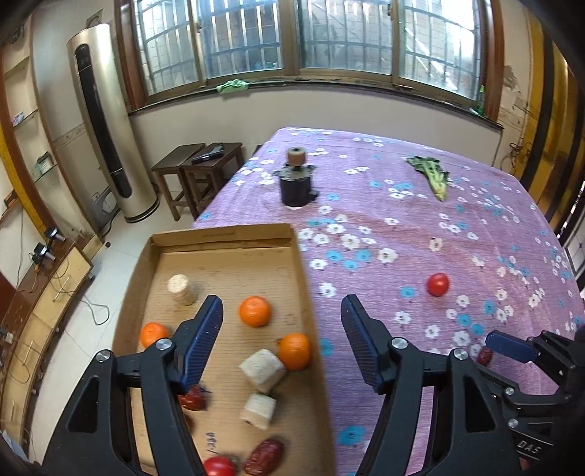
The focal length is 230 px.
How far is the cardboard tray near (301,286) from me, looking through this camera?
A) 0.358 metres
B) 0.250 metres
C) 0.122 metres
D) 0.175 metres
B) 0.250 metres
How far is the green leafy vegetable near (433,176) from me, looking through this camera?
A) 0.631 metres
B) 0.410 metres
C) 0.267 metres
B) 0.410 metres
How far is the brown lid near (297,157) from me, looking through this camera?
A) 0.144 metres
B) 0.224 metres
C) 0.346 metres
C) 0.346 metres
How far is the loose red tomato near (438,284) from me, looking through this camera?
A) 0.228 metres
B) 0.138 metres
A) 0.228 metres
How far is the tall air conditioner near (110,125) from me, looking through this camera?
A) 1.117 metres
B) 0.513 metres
A) 1.117 metres
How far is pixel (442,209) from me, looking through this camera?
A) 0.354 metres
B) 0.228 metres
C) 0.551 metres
A) 0.354 metres
